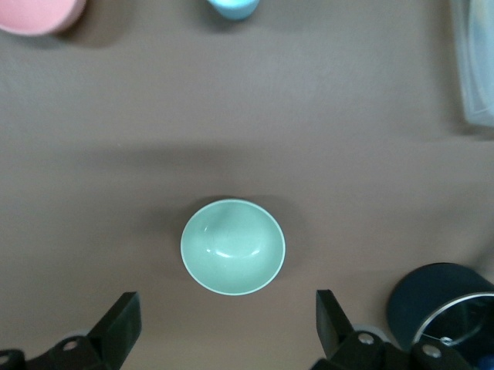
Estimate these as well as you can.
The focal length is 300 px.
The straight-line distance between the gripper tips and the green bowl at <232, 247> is 272 millimeters.
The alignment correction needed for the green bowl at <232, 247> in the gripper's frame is 10 millimeters left and 60 millimeters down.
